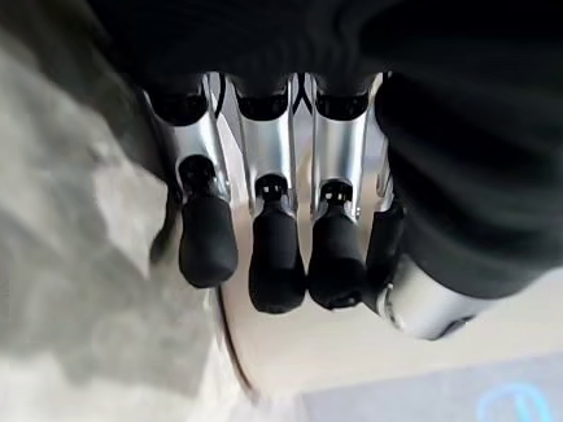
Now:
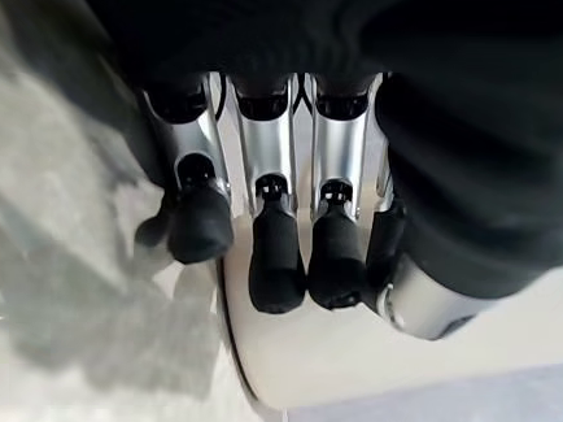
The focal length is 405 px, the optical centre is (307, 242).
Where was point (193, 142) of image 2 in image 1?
on the gripper
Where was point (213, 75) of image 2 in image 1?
on the gripper
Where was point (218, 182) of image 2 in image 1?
on the gripper
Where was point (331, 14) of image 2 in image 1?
on the gripper
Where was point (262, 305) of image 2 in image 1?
on the gripper
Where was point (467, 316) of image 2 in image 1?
on the gripper
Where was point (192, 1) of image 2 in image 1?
on the gripper
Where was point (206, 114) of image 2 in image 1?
on the gripper
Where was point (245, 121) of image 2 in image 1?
on the gripper
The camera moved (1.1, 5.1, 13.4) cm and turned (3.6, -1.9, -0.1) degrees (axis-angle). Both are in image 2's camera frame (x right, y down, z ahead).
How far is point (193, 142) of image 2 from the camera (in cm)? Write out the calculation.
Match in image 1: it moves with the camera, so can't triangulate
Estimated depth ≈ 11.6 cm
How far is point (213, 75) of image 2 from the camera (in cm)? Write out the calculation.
Match in image 1: it moves with the camera, so can't triangulate
Estimated depth ≈ 11.3 cm
